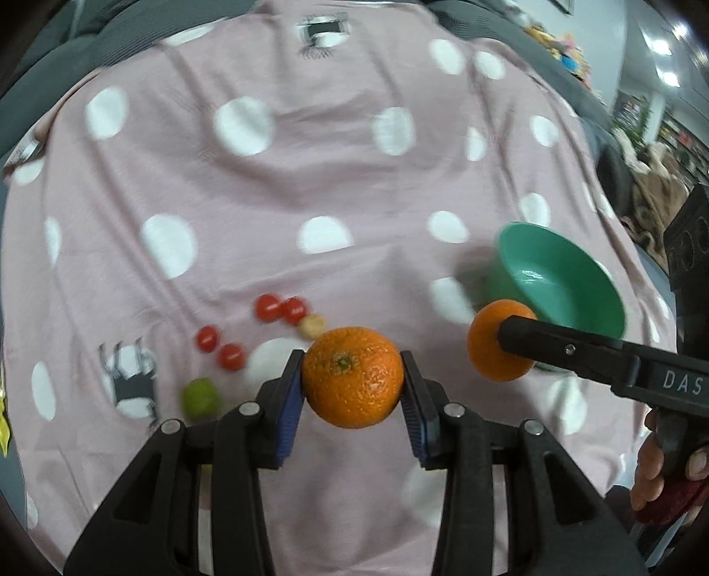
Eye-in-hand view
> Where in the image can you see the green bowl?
(571, 284)
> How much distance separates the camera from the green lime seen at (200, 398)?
19.2 centimeters.
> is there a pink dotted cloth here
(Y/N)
Y.
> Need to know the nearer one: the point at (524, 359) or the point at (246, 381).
The point at (524, 359).
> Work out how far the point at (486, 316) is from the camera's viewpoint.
13.3 centimeters.
